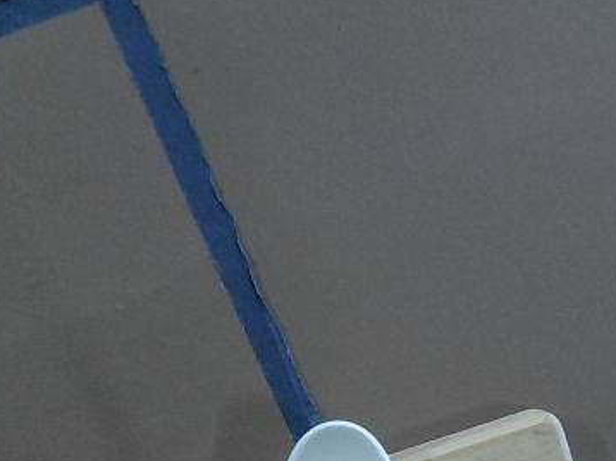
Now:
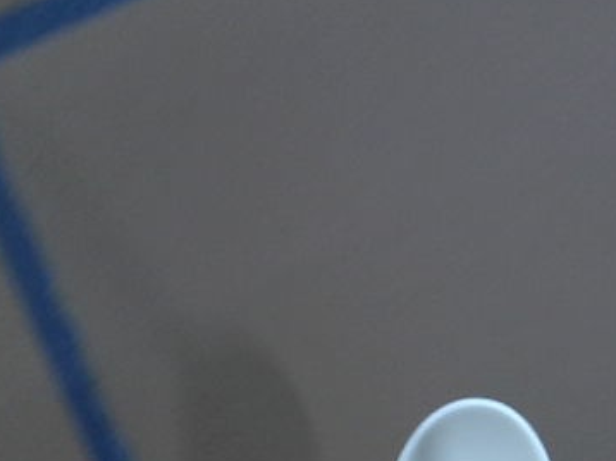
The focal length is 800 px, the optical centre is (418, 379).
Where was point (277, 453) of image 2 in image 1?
[418, 333]
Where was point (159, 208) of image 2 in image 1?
[309, 110]
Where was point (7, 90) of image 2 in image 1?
[171, 0]
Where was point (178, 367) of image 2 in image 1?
[327, 255]
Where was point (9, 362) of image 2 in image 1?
[173, 250]
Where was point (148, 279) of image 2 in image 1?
[300, 174]
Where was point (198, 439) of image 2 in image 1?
[347, 321]
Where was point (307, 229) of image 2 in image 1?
[442, 130]
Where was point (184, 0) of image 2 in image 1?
out of view
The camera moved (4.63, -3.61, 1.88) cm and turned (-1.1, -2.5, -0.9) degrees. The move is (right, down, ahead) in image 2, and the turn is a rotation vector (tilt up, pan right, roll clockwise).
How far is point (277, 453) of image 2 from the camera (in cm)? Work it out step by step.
In image 1: (418, 333)
Lens distortion: small
With the camera's turn undone = (418, 333) rotated by (1.1, 2.5, 0.9) degrees = (454, 318)
Disparity in x = 454 − 277 = 177 px
Pixels from centre = 454 − 418 = 36 px
Depth = (focal length × move right − pixels from centre × move ahead) ÷ disparity = (800 × 4.63 − 36 × 1.88) ÷ 177 = (3704 − 67.68) ÷ 177 = 3636.32 ÷ 177 = 20.5 cm
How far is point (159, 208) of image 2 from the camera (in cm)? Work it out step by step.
In image 1: (309, 110)
Lens distortion: small
With the camera's turn undone = (309, 110) rotated by (1.1, 2.5, 0.9) degrees = (348, 93)
Disparity in x = 348 − 159 = 189 px
Pixels from centre = 348 − 418 = -70 px
Depth = (focal length × move right − pixels from centre × move ahead) ÷ disparity = (800 × 4.63 − (-70) × 1.88) ÷ 189 = (3704 − (-131.6)) ÷ 189 = 3835.6 ÷ 189 = 20.3 cm
